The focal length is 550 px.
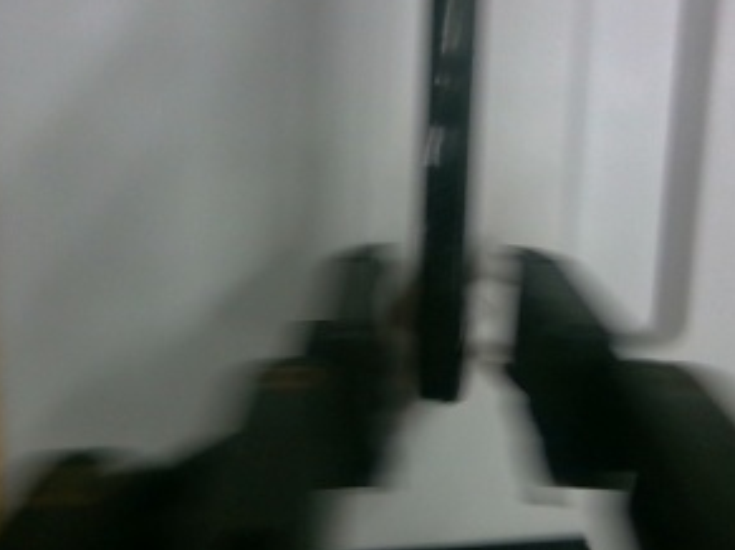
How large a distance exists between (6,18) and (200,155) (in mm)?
35

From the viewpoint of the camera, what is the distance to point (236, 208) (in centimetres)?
9.6

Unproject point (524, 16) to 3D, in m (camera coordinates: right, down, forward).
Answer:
(0.028, -0.046, 0.096)

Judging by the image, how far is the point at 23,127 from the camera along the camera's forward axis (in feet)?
0.295

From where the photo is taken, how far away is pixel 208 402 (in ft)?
0.326

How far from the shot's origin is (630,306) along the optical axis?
0.363 ft

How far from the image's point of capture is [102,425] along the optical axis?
0.097 meters

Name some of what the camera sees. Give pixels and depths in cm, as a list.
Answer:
- lid (175, 162): 9.3 cm
- handle (443, 162): 9.8 cm

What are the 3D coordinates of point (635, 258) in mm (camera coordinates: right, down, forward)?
(55, -3, 109)

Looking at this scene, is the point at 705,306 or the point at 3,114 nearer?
the point at 3,114

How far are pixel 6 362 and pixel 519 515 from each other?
0.099 meters

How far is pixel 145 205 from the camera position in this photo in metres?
0.094

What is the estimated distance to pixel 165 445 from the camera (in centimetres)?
10.0

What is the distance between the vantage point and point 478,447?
0.353 feet

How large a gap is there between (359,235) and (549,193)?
0.037 metres

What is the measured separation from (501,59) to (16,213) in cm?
8.6
